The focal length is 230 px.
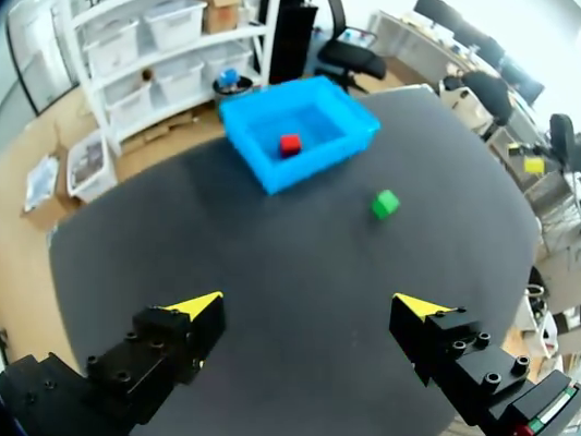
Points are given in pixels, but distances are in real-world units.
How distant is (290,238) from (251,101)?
0.242 metres

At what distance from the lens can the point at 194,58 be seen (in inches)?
44.38

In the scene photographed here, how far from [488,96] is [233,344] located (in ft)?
6.697

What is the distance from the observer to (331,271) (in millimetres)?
310

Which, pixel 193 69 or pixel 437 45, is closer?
pixel 193 69

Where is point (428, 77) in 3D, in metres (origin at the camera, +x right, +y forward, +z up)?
(1.682, 2.072, 1.740)

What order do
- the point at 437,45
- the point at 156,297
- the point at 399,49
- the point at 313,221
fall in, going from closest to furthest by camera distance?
1. the point at 156,297
2. the point at 313,221
3. the point at 437,45
4. the point at 399,49

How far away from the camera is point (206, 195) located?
0.335m

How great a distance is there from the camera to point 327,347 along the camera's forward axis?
10.36 inches

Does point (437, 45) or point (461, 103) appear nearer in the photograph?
point (461, 103)

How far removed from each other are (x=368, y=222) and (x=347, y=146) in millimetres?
132

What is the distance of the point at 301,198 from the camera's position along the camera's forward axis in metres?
0.354

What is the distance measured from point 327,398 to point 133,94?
57.83 inches

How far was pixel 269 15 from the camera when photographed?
0.963 m

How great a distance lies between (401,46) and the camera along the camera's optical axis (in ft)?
6.866

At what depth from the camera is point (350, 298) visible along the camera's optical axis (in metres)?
0.296

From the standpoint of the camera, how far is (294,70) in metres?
1.610

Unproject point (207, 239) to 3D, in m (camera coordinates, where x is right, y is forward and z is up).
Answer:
(-0.116, 0.306, -0.030)

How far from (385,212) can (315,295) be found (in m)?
0.170

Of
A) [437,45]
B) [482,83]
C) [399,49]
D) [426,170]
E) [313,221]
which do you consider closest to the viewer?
[313,221]

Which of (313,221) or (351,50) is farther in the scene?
(351,50)

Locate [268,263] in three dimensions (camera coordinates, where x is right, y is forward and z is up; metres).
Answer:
(-0.030, 0.304, -0.061)

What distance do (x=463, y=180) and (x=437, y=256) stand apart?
25.5cm
